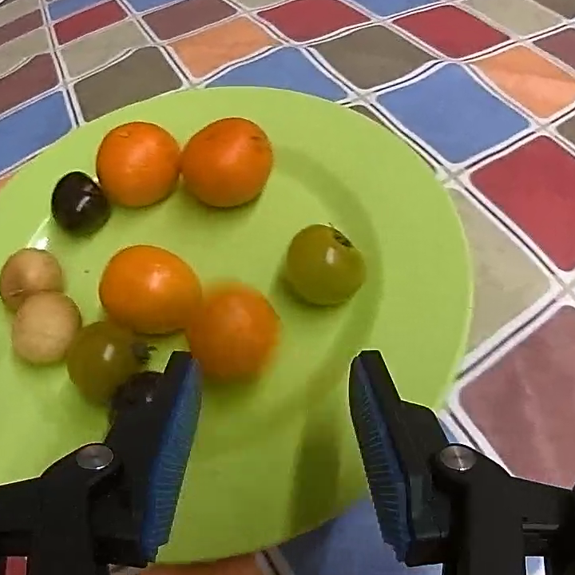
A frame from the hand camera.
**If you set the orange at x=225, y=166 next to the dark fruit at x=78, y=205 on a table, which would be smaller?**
dark fruit

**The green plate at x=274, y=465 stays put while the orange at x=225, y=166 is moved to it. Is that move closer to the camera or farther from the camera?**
closer

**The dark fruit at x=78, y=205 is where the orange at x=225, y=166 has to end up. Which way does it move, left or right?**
left

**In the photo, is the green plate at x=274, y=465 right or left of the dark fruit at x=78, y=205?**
right

